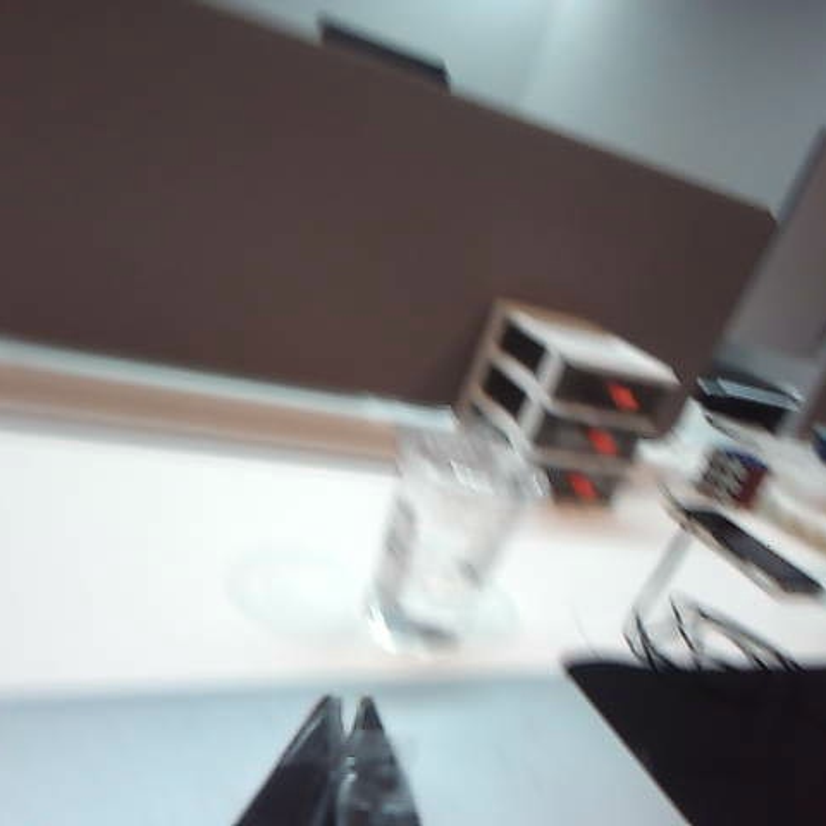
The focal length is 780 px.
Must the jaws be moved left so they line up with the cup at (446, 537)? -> no
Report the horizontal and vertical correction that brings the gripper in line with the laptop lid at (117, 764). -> left 0.110 metres, down 0.185 metres
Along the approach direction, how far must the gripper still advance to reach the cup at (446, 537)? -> 0.283 metres
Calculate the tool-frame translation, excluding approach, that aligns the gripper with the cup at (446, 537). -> right 0.019 metres, down 0.191 metres
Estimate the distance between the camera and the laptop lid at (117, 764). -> 0.303 metres
